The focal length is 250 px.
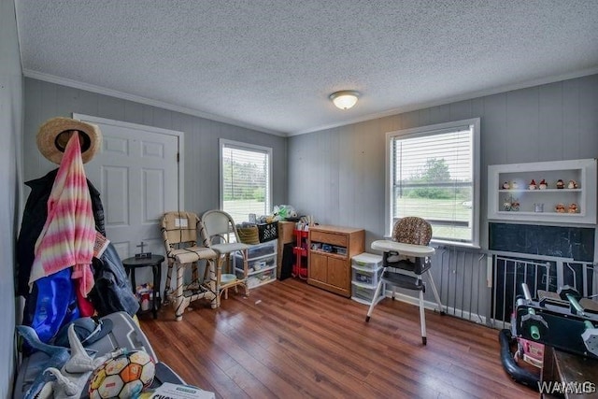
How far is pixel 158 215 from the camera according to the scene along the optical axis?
2951mm

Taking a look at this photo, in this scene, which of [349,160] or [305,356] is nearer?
[305,356]

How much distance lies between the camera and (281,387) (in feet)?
5.64

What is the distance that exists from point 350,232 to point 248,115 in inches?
82.2

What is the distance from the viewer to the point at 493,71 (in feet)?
7.12

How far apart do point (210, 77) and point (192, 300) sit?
7.54 ft

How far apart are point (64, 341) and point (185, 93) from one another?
2330 mm

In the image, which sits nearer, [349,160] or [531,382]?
[531,382]

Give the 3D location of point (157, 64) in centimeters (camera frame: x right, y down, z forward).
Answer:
(-116, -111, 207)

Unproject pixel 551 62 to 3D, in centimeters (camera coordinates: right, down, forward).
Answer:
(202, -110, 202)

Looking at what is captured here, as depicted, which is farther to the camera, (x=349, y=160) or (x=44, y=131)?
(x=349, y=160)

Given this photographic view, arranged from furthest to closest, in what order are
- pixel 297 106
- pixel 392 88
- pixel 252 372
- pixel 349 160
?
pixel 349 160 → pixel 297 106 → pixel 392 88 → pixel 252 372

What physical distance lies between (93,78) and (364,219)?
3363 millimetres

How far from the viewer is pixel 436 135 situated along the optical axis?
2904mm

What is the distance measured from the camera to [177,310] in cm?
260

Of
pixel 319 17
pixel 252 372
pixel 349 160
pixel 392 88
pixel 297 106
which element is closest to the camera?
pixel 319 17

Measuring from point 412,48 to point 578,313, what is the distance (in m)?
1.94

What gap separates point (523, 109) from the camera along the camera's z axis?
2404 millimetres

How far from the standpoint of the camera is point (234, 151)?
3758 millimetres

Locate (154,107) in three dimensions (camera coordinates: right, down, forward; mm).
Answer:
(-1677, -1064, 2930)

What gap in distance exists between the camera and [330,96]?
2.70 metres

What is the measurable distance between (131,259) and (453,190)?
354cm

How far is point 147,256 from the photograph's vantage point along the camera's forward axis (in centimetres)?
270
